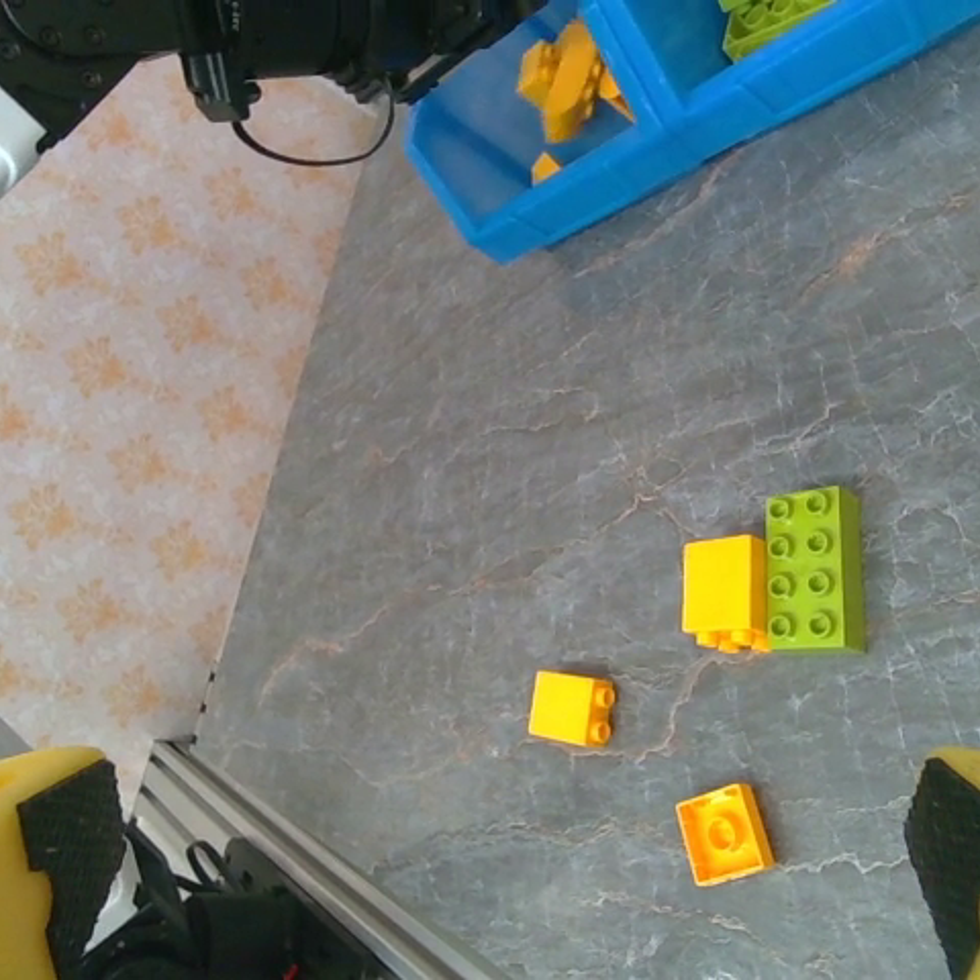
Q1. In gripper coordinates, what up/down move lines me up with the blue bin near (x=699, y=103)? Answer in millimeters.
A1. 70 up

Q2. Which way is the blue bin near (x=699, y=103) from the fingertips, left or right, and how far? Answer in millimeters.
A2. 91 right

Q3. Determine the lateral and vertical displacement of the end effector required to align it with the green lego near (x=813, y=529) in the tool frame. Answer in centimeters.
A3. 12.0 right and 8.3 down

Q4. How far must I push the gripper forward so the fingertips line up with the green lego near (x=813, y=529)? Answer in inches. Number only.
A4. 8.2

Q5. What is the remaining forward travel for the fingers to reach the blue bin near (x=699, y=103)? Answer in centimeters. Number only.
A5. 35.8

